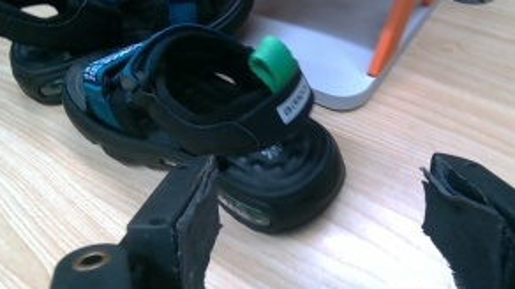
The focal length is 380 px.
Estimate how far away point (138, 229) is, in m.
0.068
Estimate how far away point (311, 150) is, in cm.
20.7
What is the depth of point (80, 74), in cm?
24.4
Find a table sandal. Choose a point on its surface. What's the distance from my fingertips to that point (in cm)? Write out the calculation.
Where the fingertips would meet: at (320, 182), depth: about 11.2 cm
Table sandal: at (149, 85), depth: about 18.1 cm
Forward = object depth - fingertip depth = 18.1 - 11.2 = 6.9 cm
Right of the fingertips: about -7.5 cm
Down from the fingertips: about -4.1 cm
Total distance = sqrt(forward^2 + right^2 + down^2) = sqrt(6.9^2 + (-7.5)^2 + (-4.1)^2) = 11.0 cm
